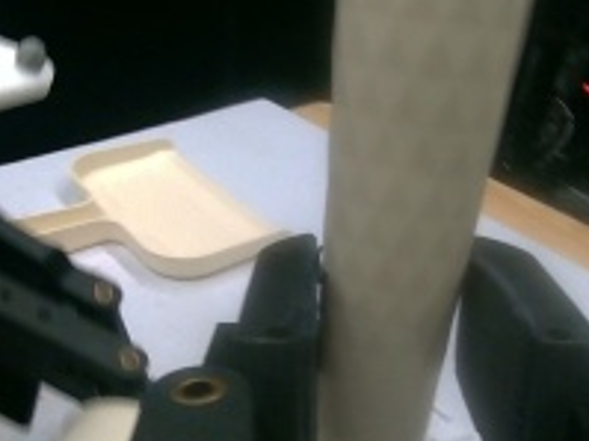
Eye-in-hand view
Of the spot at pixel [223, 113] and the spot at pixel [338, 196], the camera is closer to the spot at pixel [338, 196].
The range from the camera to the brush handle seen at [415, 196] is 8.0 cm.
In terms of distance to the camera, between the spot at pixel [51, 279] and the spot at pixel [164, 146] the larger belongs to the spot at pixel [164, 146].
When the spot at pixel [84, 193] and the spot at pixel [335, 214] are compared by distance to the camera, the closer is the spot at pixel [335, 214].
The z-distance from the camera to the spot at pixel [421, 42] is 7.2 cm.
